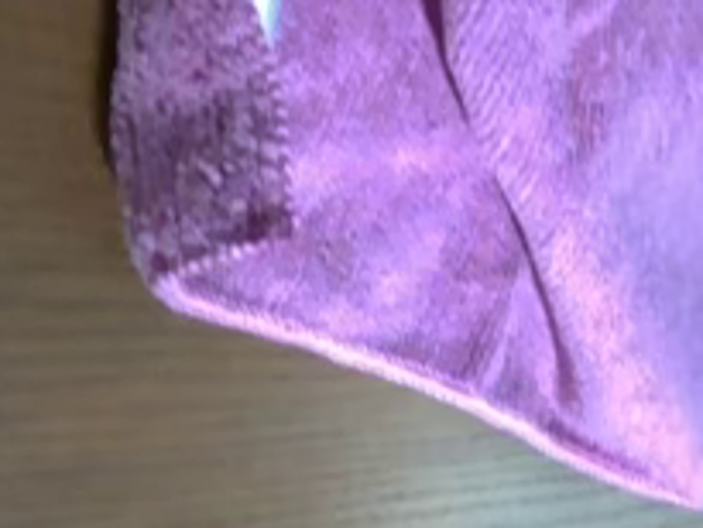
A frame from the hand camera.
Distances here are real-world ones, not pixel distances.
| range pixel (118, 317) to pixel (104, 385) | 0.5in |
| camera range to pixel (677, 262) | 10.1in |
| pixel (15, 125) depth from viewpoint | 6.5in |
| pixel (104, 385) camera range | 7.6in |
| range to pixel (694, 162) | 10.1in |
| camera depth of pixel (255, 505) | 8.9in |
